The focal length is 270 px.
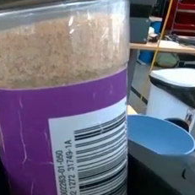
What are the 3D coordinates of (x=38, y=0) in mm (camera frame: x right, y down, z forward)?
(-14, -24, 65)

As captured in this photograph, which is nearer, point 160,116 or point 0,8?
point 0,8

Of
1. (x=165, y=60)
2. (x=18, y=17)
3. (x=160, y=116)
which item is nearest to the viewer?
(x=18, y=17)

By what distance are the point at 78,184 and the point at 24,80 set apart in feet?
0.104

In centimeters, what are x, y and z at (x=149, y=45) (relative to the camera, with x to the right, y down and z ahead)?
(38.1, -39.3, 222.1)

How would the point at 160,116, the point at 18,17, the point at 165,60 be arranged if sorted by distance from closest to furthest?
the point at 18,17, the point at 160,116, the point at 165,60

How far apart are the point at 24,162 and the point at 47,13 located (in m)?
0.040

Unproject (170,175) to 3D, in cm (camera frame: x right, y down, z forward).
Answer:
(1.8, 2.0, 7.6)

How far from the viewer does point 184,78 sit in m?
2.152

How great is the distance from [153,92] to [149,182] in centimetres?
216.7

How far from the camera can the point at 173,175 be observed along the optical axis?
7.6cm

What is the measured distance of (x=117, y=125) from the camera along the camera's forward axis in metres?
0.078

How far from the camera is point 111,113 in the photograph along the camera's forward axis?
0.075m

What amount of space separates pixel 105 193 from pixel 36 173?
0.066ft

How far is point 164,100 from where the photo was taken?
214.0cm

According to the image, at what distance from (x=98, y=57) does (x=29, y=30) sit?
0.018 meters

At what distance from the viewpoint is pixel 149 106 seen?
7.425 ft

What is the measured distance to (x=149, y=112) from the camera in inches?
89.82

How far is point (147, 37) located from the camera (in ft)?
7.397

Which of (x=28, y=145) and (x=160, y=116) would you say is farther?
(x=160, y=116)

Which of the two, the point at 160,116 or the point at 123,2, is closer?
the point at 123,2

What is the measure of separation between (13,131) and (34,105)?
10mm

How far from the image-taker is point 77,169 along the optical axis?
73 mm
